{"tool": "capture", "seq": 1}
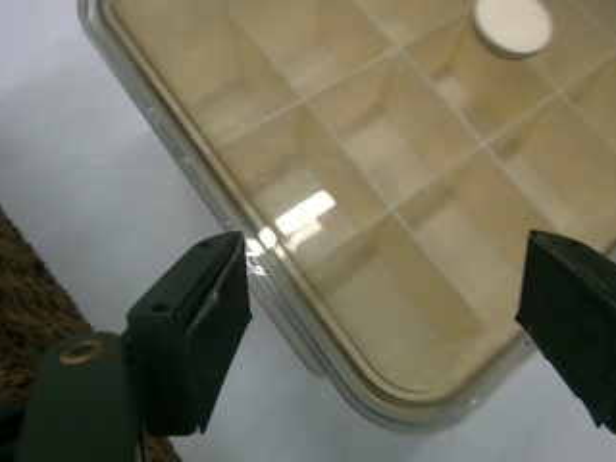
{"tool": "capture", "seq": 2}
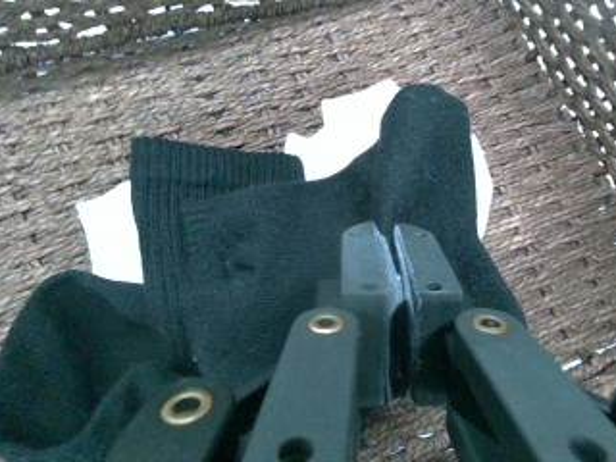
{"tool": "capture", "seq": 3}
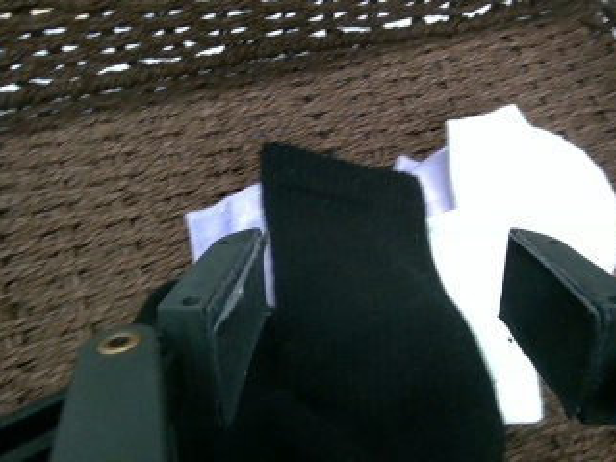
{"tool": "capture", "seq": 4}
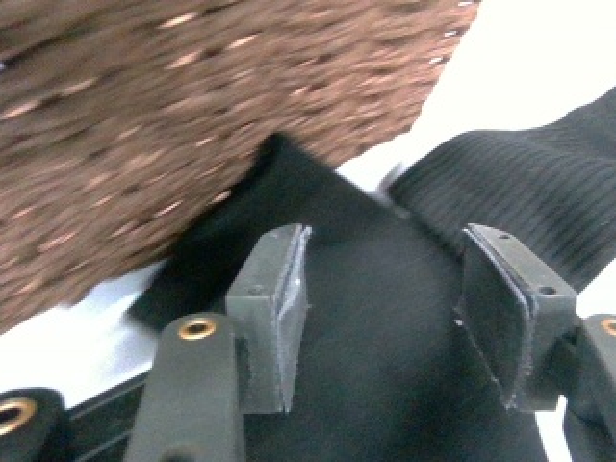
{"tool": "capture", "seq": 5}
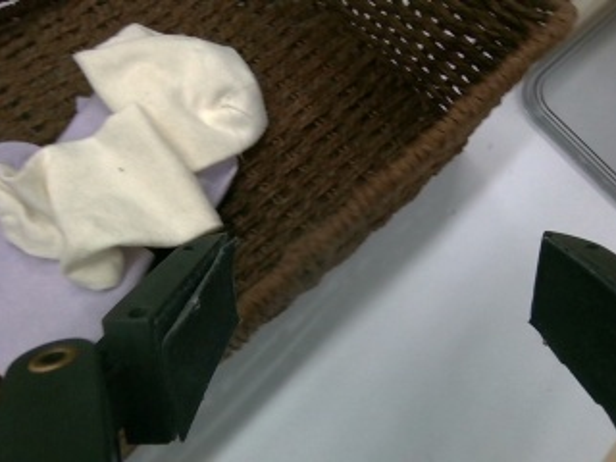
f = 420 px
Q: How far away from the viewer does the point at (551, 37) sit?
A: I'd say 15.0 centimetres.
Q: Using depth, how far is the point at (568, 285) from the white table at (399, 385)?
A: Close to 17.4 centimetres.
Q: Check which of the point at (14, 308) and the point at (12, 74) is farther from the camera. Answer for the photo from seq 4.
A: The point at (14, 308) is the more distant one.
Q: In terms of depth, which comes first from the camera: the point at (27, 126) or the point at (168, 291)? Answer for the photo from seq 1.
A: The point at (168, 291) is the nearer one.
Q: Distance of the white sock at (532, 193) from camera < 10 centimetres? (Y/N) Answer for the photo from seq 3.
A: N
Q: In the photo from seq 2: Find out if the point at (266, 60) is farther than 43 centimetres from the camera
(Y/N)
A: N
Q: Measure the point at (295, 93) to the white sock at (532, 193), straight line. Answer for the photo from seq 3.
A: Roughly 12.9 centimetres.
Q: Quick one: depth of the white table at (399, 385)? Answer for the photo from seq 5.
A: Estimated at 23.1 centimetres.
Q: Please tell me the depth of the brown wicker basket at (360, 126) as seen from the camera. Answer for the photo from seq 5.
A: About 26.4 centimetres from the camera.
